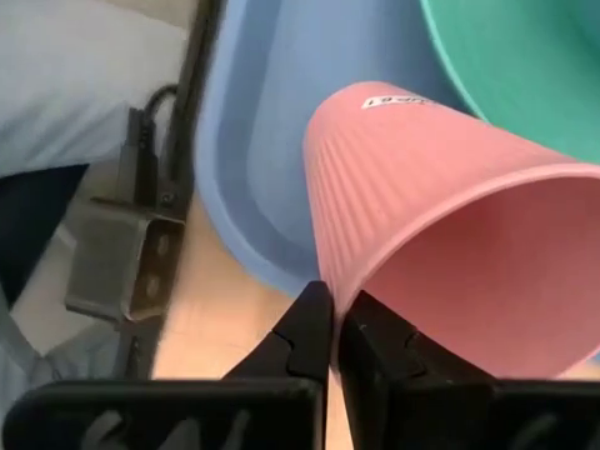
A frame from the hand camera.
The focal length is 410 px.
Input: Compare the tilted pink cup at (x=474, y=225) with the spot at (x=55, y=394): which one is closer to the camera?
Output: spot at (x=55, y=394)
Input: Compare the spot at (x=118, y=258) with the spot at (x=524, y=344): which one is closer to the camera?
Output: spot at (x=524, y=344)
Input: Compare the spot at (x=235, y=58) with the spot at (x=96, y=433): which one is closer to the camera?
Output: spot at (x=96, y=433)
Input: Compare the spot at (x=348, y=151) with the spot at (x=409, y=81): which one is closer to the camera?
Output: spot at (x=348, y=151)
Input: If I drew a straight line from the spot at (x=524, y=344) to the tilted pink cup at (x=474, y=225), how long would it be? Measure in cm.
Output: 4.2
